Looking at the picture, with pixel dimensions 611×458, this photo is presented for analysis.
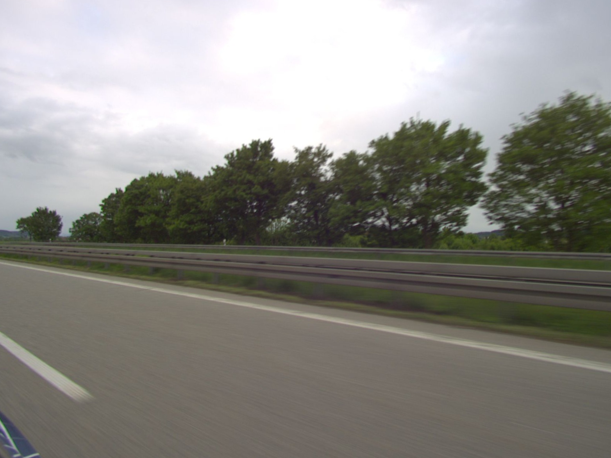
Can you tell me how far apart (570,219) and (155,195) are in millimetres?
47266

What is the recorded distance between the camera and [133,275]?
14268mm

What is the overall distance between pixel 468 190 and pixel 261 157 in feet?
71.9

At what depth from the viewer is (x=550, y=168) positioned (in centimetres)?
2293

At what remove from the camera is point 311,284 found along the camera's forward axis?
10.1 metres

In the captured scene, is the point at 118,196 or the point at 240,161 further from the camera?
the point at 118,196

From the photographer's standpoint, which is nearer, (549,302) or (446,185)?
(549,302)

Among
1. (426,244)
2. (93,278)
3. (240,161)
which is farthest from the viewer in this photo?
(240,161)

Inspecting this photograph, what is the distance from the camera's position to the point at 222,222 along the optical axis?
53.1m

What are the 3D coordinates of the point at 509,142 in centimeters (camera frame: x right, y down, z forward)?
(1337, -554, 2548)

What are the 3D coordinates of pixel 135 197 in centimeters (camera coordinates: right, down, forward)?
(-2451, -444, 5636)

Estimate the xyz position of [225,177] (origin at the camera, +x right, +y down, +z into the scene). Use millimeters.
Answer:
(-8457, -5249, 41033)

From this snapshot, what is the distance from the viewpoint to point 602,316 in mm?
5899

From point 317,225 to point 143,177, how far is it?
1279 inches

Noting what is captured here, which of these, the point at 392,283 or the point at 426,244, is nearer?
the point at 392,283

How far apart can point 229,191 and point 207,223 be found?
1282 cm

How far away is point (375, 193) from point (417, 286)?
22729mm

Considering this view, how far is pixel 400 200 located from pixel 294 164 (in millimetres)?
10517

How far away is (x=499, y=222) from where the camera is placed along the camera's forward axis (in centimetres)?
2828

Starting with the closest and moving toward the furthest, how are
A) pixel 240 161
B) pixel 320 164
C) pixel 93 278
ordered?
pixel 93 278
pixel 320 164
pixel 240 161

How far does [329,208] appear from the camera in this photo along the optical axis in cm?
3550

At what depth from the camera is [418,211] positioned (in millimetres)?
30960

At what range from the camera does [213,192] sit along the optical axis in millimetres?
50133
